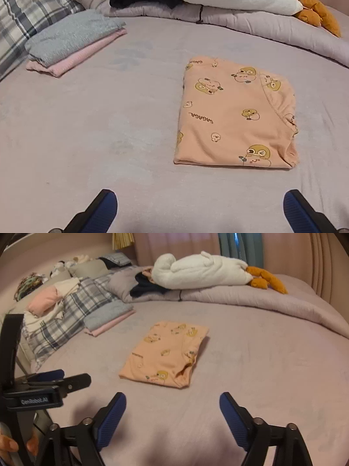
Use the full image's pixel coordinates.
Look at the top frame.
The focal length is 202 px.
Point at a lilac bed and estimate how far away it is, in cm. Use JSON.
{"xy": [72, 134], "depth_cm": 25.2}
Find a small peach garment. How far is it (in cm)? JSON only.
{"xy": [236, 114], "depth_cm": 28.1}
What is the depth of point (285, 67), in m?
0.454
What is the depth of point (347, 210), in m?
0.222
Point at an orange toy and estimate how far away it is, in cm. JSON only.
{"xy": [319, 13], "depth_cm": 61.6}
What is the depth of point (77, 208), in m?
0.188
